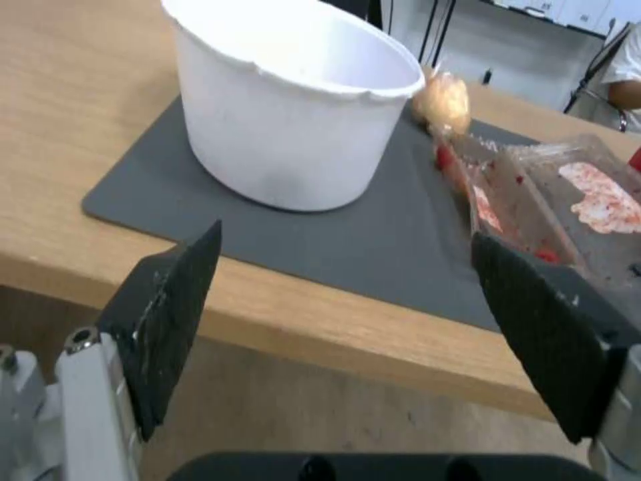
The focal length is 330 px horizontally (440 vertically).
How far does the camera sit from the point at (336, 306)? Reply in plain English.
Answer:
From the look of it, the point at (336, 306) is 9.0 in from the camera.
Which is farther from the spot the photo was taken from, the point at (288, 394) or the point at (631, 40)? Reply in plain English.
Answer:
As for the point at (288, 394) and the point at (631, 40), the farther away is the point at (631, 40).
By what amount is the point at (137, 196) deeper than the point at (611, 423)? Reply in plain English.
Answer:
How much farther the point at (137, 196) is than the point at (611, 423) from the camera: 7.0 in.
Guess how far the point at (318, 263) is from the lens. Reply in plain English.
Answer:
Seen from the camera, the point at (318, 263) lies at a depth of 9.8 in.
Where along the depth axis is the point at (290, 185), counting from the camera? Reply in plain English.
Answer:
The z-distance from the camera to the point at (290, 185) is 10.6 in.
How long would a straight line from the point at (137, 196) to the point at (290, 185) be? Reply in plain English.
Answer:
The distance of the point at (137, 196) from the point at (290, 185) is about 4.7 in.
